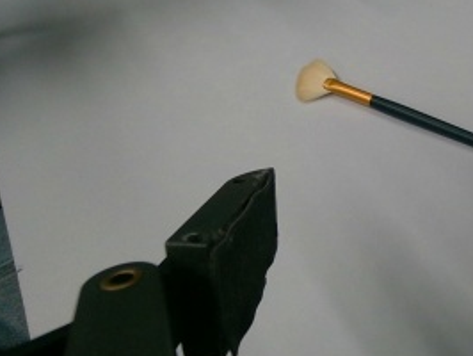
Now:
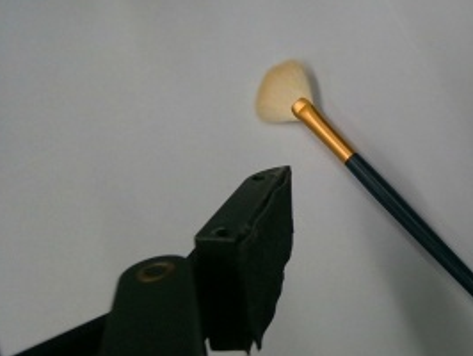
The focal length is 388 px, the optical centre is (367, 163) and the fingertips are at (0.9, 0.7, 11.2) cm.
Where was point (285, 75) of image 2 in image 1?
[313, 69]
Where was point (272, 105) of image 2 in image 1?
[308, 89]
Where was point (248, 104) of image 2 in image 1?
[289, 93]
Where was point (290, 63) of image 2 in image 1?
[317, 61]
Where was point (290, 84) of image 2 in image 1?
[318, 72]
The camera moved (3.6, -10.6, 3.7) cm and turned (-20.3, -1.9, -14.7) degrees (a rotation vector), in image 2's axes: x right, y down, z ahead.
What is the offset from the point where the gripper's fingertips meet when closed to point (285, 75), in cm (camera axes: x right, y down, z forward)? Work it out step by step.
In image 1: (313, 69)
Lens distortion: small
Corrected for the turn = (313, 69) rotated by (20.3, 1.9, 14.7) degrees = (367, -107)
Disparity in y = -107 − 75 = -182 px
Pixels from centre = -107 − 163 = -270 px
Depth = (focal length × move down − pixels from centre × move ahead) / disparity = (388 × (-10.6) − (-270) × 3.7) / (-182) = (-4112.8 − (-999)) / (-182) = -3113.8 / (-182) = 17.1 cm
Right of the camera = (x − centre x) × depth / focal length = (285 − 367) × 17.1 / 388 = -3.6 cm
Down from the camera = (y − centre y) × depth / focal length = (75 − 163) × 17.1 / 388 = -3.9 cm
Offset = (right, down, depth) − fingertips = (-3.6, -3.9, 17.1) − (0.9, 0.7, 11.2) = (-4.5, -4.6, 5.9) cm
If I closed now, would that point be between the fingertips? no
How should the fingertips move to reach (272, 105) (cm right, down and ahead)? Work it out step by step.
In image 1: (308, 89)
Lens distortion: small
Corrected for the turn = (308, 89) rotated by (20.3, 1.9, 14.7) degrees = (356, -83)
Disparity in y = -83 − 105 = -188 px
Pixels from centre = -83 − 163 = -246 px
Depth = (focal length × move down − pixels from centre × move ahead) / disparity = (388 × (-10.6) − (-246) × 3.7) / (-188) = (-4112.8 − (-910.2)) / (-188) = -3202.6 / (-188) = 17.0 cm
Right of the camera = (x − centre x) × depth / focal length = (272 − 367) × 17.0 / 388 = -4.2 cm
Down from the camera = (y − centre y) × depth / focal length = (105 − 163) × 17.0 / 388 = -2.5 cm
Offset = (right, down, depth) − fingertips = (-4.2, -2.5, 17.0) − (0.9, 0.7, 11.2) = (-5.1, -3.2, 5.8) cm
If I closed now, would that point be between the fingertips? no
